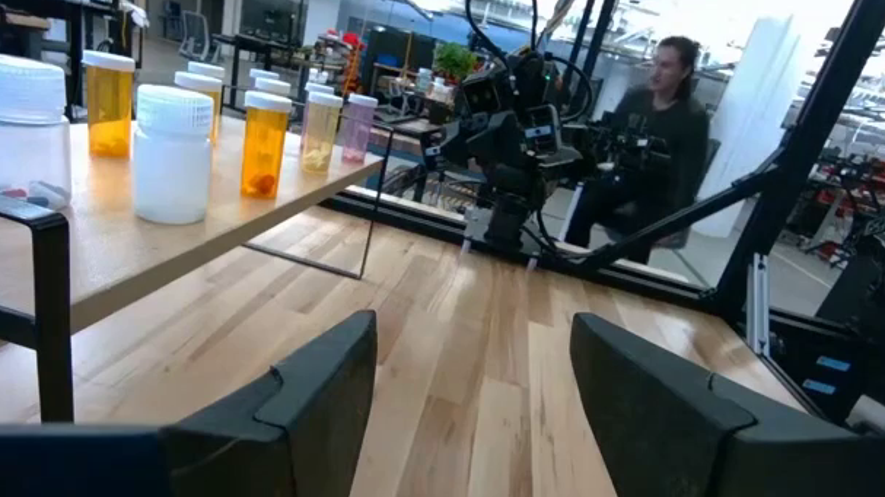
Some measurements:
**From where the fingers are now, what move reaches the bottle @ <172, 110>? Give all three directions. Give it in cm.**
left by 13.0 centimetres / up by 4.4 centimetres / forward by 12.1 centimetres

**fingers -> the white cap @ <18, 83>: lateral, vertical, depth (cm)?**
left by 17.4 centimetres / up by 5.5 centimetres / forward by 9.6 centimetres

